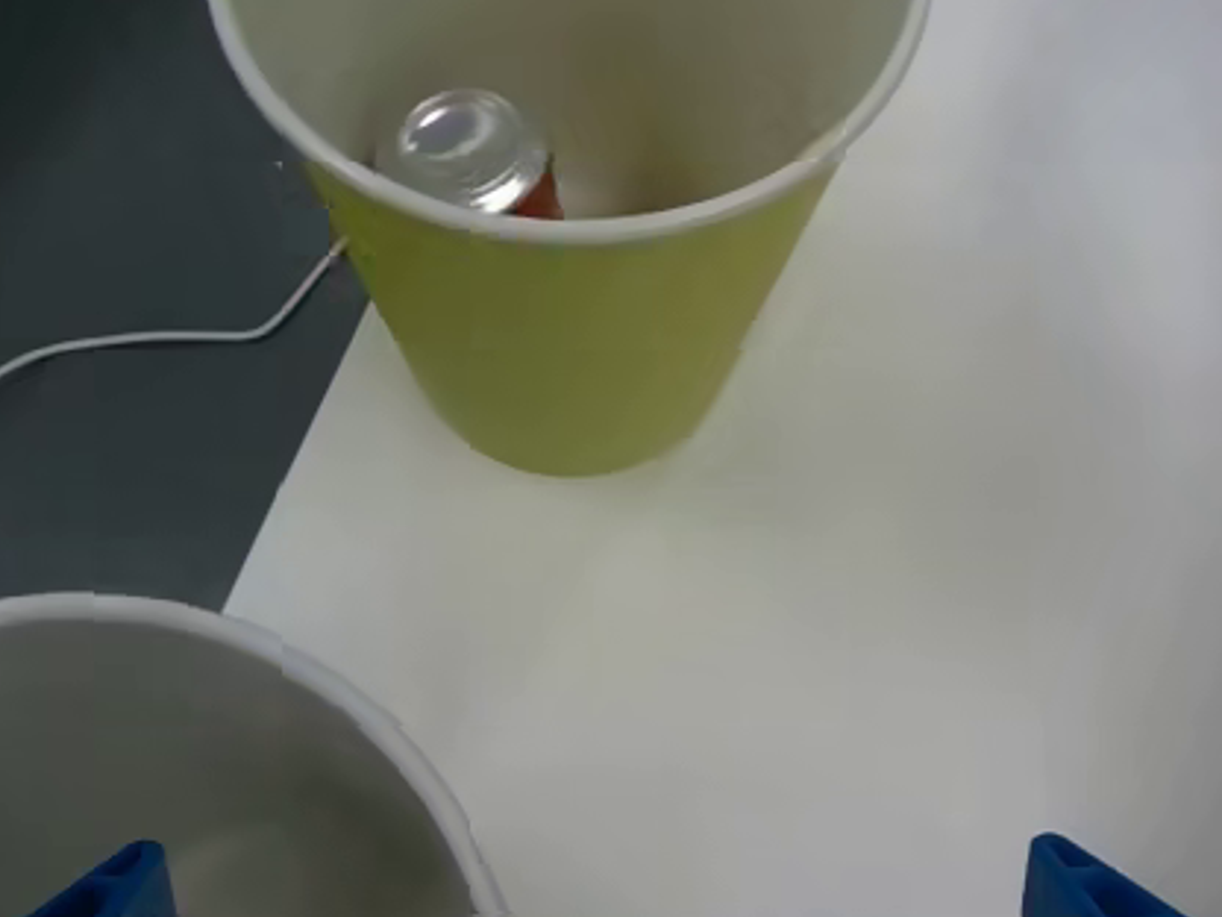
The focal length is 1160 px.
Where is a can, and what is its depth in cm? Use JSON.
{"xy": [471, 151], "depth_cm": 37.1}
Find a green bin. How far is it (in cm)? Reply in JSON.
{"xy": [597, 348], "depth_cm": 37.5}
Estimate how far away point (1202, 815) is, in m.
0.483
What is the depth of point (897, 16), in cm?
32.8
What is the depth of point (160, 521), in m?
1.333
